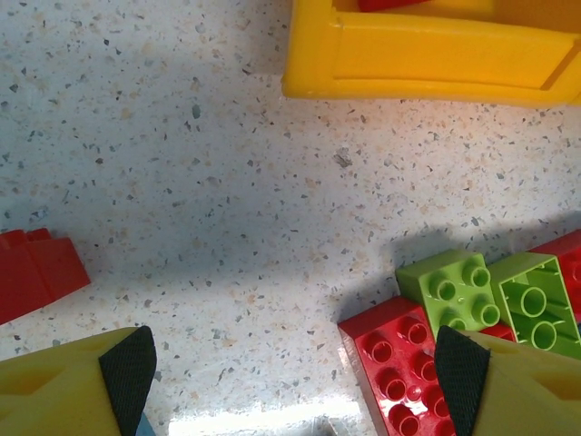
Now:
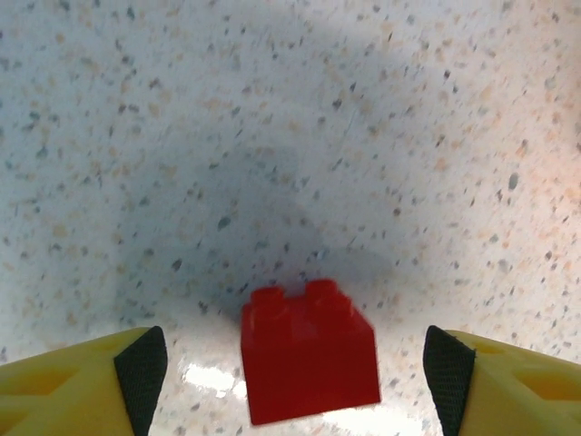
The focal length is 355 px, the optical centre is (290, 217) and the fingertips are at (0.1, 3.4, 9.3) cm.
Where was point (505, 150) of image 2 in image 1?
[179, 89]
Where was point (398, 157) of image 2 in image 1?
[85, 117]
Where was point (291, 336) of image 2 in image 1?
out of view
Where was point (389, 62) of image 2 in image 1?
[51, 43]
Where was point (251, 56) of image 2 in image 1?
out of view
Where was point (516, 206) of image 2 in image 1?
[206, 130]
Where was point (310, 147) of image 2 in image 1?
[1, 128]
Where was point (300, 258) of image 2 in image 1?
[22, 220]
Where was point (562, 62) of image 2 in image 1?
[204, 10]
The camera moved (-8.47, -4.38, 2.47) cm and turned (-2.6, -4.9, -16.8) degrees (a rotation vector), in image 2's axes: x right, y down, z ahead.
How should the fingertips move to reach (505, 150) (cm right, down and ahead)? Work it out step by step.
Match in image 1: (179, 89)
Lens distortion: small
With the camera's turn undone = (179, 89) rotated by (2.6, 4.9, 16.8) degrees = (253, 51)
Shift in x = 253 - 505 = -252 px
Pixels from centre = 253 - 290 = -37 px
Depth = (focal length * move right - pixels from centre * move ahead) / shift = (355 * (-8.47) - (-37) * 2.47) / (-252) = (-3006.85 - (-91.39)) / (-252) = -2915.46 / (-252) = 11.6 cm
Right of the camera = (x - centre x) * depth / focal length = (505 - 290) * 11.6 / 355 = 7.0 cm
Down from the camera = (y - centre y) * depth / focal length = (150 - 217) * 11.6 / 355 = -2.2 cm
Offset = (right, down, depth) - fingertips = (7.0, -2.2, 11.6) - (0.1, 3.4, 9.3) = (6.9, -5.6, 2.3) cm
Would closing now pinch that exact spot? no
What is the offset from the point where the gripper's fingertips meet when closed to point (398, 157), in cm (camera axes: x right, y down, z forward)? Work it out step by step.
Match in image 1: (85, 117)
Lens distortion: small
With the camera's turn undone = (85, 117) rotated by (2.6, 4.9, 16.8) degrees = (159, 54)
Shift in x = 159 - 398 = -239 px
Pixels from centre = 159 - 290 = -131 px
Depth = (focal length * move right - pixels from centre * move ahead) / shift = (355 * (-8.47) - (-131) * 2.47) / (-239) = (-3006.85 - (-323.57)) / (-239) = -2683.28 / (-239) = 11.2 cm
Right of the camera = (x - centre x) * depth / focal length = (398 - 290) * 11.2 / 355 = 3.4 cm
Down from the camera = (y - centre y) * depth / focal length = (157 - 217) * 11.2 / 355 = -1.9 cm
Offset = (right, down, depth) - fingertips = (3.4, -1.9, 11.2) - (0.1, 3.4, 9.3) = (3.3, -5.3, 1.9) cm
Would closing now pinch that exact spot? no
